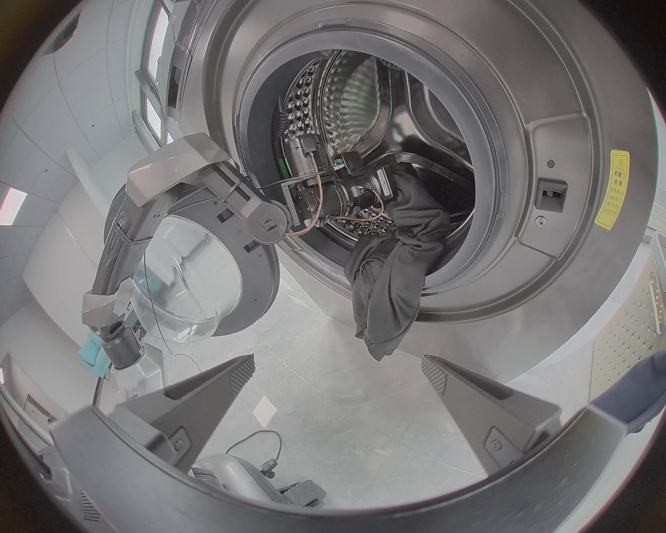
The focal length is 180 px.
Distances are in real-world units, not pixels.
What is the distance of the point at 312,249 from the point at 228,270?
0.178m

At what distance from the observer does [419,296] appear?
234 mm

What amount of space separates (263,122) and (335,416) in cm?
65.6

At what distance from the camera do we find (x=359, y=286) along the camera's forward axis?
0.999ft

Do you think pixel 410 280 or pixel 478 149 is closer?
pixel 478 149

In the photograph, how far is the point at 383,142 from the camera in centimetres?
36.1

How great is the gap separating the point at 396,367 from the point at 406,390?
7.0 cm

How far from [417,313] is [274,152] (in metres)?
0.342

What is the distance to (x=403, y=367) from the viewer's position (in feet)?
1.441

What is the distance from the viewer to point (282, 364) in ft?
1.983

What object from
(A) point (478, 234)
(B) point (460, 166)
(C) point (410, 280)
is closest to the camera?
(A) point (478, 234)

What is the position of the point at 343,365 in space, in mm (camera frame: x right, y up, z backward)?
(33, -311, -518)

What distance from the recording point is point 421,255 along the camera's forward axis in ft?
0.740

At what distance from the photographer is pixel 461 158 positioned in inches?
11.53

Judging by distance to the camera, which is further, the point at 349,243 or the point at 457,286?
the point at 349,243

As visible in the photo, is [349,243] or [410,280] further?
[349,243]

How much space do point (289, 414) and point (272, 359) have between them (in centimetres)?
23.2

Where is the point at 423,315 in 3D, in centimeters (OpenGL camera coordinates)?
(15.0, -8.1, -27.5)

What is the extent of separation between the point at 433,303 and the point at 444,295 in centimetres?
3.1

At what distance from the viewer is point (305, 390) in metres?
0.501

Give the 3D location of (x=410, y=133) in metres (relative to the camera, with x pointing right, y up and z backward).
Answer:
(0.165, 0.283, -0.311)

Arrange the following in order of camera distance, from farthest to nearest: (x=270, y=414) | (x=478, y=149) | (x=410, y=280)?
1. (x=270, y=414)
2. (x=410, y=280)
3. (x=478, y=149)

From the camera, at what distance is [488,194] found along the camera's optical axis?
0.100 m
